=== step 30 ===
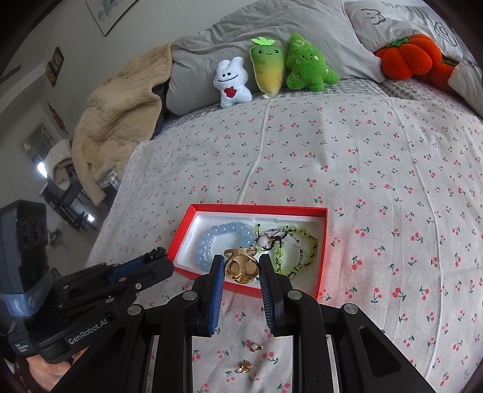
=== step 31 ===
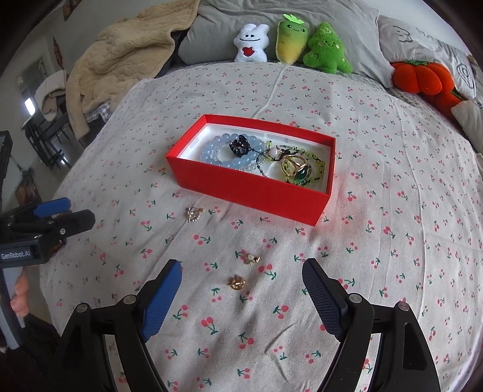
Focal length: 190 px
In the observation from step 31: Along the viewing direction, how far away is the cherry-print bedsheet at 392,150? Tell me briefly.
23.9 centimetres.
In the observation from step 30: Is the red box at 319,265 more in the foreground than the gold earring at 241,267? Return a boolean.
false
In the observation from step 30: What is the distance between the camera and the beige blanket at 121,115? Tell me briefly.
68.0 centimetres from the camera.
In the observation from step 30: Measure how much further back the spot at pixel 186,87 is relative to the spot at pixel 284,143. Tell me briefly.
Roughly 27.5 centimetres.
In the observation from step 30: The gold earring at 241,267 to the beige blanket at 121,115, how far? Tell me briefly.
The distance is about 96.2 centimetres.
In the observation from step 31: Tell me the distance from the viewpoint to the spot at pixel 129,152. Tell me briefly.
Close to 29.7 centimetres.
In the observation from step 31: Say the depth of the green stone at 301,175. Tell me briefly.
17.5 centimetres, roughly.
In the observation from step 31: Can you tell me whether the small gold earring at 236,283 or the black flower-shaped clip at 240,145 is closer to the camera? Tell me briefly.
Going with the small gold earring.
